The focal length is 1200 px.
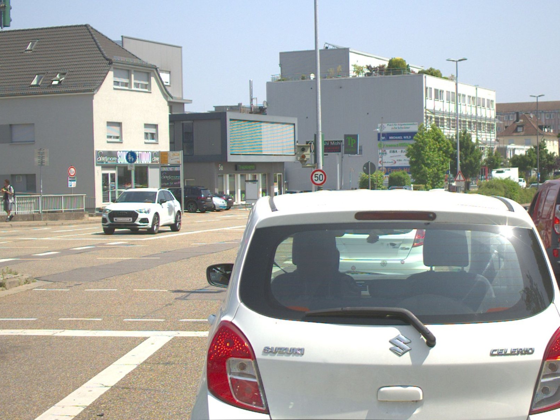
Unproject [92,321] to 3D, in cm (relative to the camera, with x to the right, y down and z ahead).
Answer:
(-218, 129, 1400)

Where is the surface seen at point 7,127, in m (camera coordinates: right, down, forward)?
(-17.68, -5.34, 78.15)

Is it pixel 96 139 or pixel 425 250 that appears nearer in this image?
pixel 425 250

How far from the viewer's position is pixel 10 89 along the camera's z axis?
78.3m

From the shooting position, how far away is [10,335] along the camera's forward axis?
12.7 m

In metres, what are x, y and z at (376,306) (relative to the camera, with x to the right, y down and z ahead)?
(0.38, 0.38, 4.73)

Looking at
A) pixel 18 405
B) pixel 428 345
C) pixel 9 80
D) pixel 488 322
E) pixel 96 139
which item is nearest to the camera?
pixel 428 345

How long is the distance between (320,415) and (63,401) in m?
4.82

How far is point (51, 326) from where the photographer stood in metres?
13.5

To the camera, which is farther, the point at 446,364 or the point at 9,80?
the point at 9,80

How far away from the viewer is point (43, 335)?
1277 centimetres

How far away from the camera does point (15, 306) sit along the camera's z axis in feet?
51.8

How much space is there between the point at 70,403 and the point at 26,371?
1785 millimetres

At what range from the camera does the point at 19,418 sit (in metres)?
8.14

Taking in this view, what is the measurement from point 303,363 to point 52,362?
6784 mm

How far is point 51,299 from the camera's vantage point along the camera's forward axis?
55.1ft

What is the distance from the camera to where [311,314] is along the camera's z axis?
184 inches

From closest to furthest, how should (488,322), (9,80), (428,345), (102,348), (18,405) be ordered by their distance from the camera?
1. (428,345)
2. (488,322)
3. (18,405)
4. (102,348)
5. (9,80)

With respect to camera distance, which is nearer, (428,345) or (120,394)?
(428,345)

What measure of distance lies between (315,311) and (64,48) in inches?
3032

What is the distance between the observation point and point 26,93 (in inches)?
3044

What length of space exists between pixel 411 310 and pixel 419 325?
0.88ft

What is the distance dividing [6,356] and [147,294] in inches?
253
